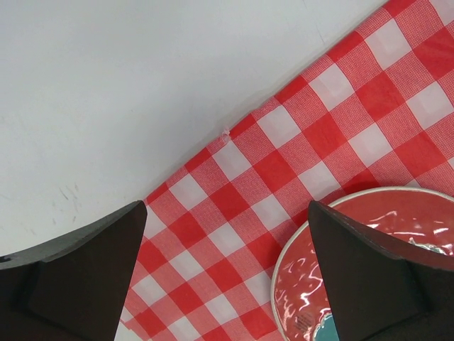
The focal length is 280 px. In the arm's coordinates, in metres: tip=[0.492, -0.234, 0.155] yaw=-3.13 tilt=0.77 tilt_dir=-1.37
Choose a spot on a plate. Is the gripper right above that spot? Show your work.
Plate: pixel (416, 216)
Spot straight below the gripper: (250, 175)
Gap right in the image ≈ 0.151 m
Gap up in the image ≈ -0.033 m
Image right, in the arm's axes = (cos(yaw), sin(yaw)) = (cos(-3.13), sin(-3.13)) = (-1.000, -0.012)
Image up, in the arm's axes = (-sin(yaw), cos(yaw)) = (0.012, -1.000)
Move = gap right × image right + gap up × image up = 0.151 × (-1.000, -0.012) + (-0.033) × (0.012, -1.000) = (-0.151, 0.031) m
Goal = tip + move = (0.492, -0.234) + (-0.151, 0.031) = (0.341, -0.203) m
Length of the move = √((-0.151)² + 0.031²) = 0.154 m
Lined up (within 0.02 m)? 0.154 ≥ 0.02, so no
